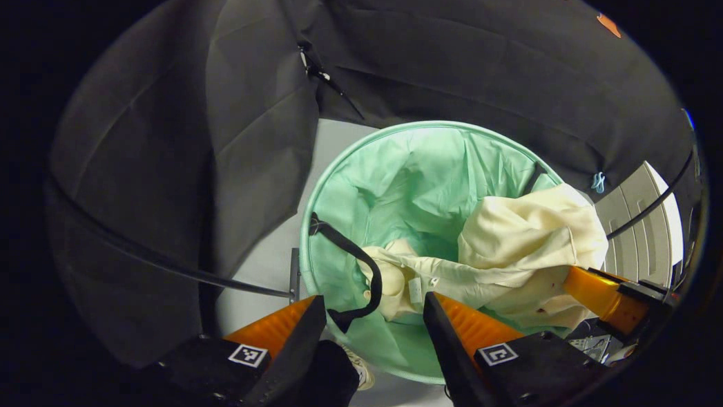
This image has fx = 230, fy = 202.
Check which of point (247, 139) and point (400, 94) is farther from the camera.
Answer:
point (400, 94)
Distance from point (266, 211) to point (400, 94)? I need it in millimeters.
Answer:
approx. 753 millimeters
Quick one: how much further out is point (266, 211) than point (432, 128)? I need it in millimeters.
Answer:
approx. 393 millimeters
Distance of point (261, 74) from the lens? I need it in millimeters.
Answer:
approx. 578 millimeters
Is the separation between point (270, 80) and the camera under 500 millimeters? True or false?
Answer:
false
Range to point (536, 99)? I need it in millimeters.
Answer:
approx. 571 millimeters
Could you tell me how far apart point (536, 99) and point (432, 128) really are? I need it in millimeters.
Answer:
approx. 702 millimeters
